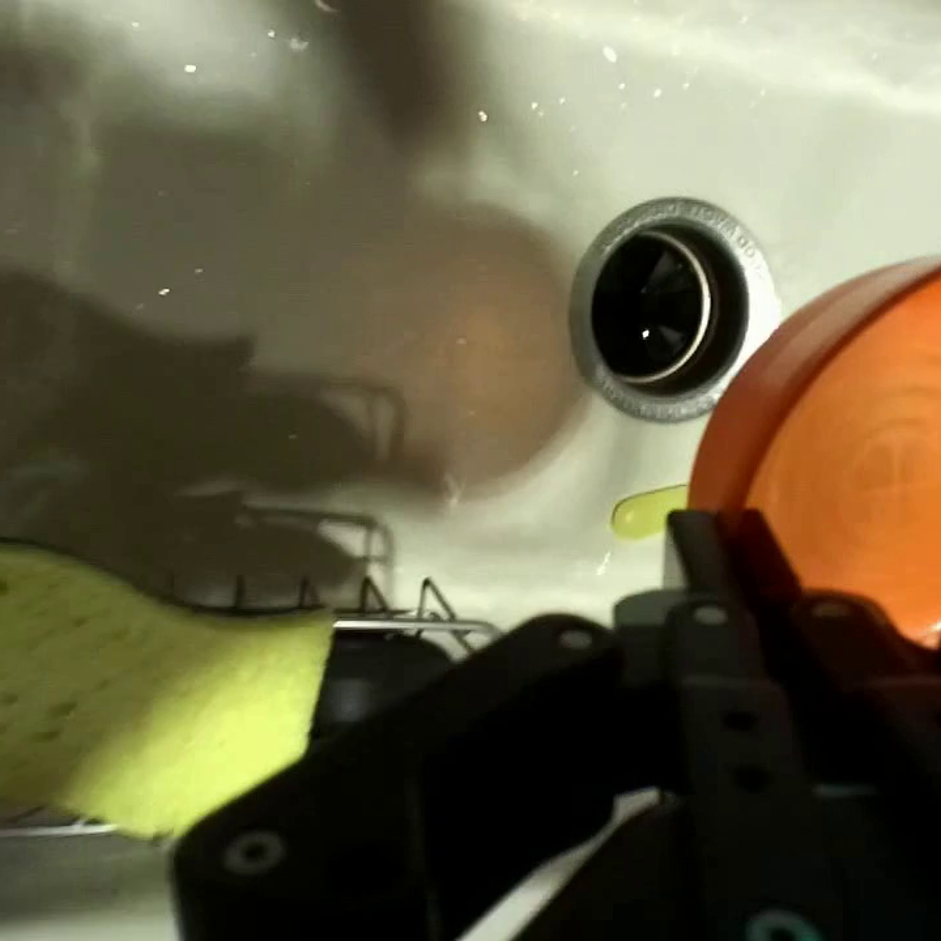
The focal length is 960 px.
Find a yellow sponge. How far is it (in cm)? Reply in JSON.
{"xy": [90, 701], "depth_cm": 26.3}
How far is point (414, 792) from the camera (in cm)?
9.3
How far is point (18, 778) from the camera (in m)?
0.261
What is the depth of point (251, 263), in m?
0.410
